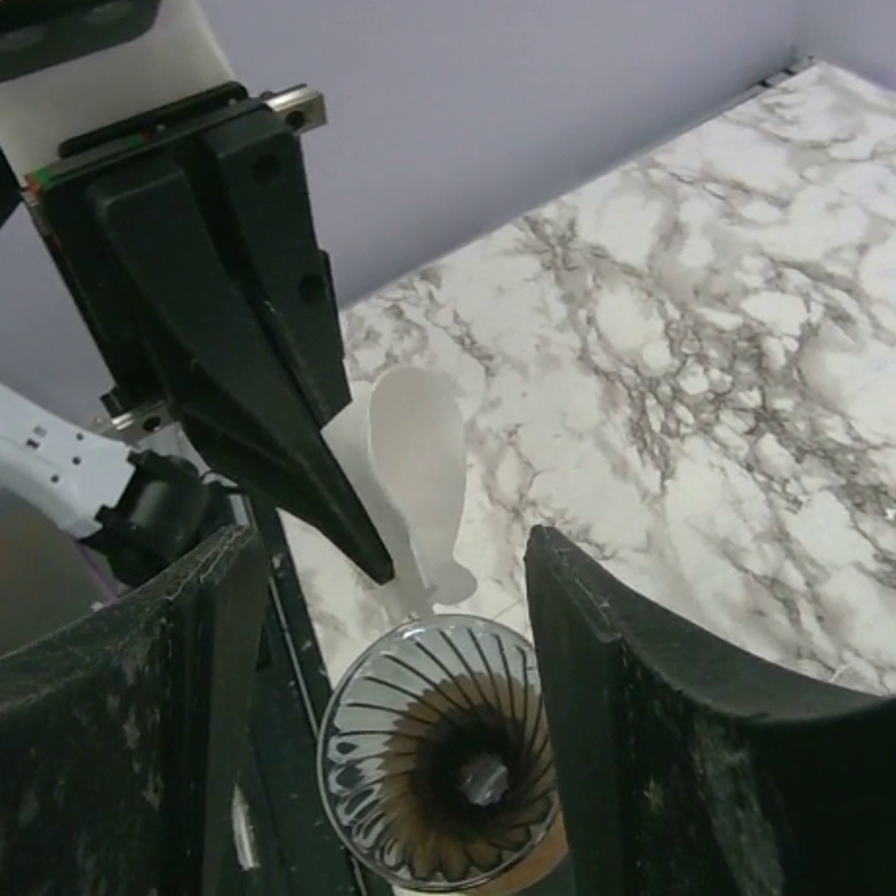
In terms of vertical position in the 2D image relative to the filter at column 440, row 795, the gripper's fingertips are further up.
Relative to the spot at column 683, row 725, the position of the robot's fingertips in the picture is higher.
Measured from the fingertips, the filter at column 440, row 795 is 259 mm away.
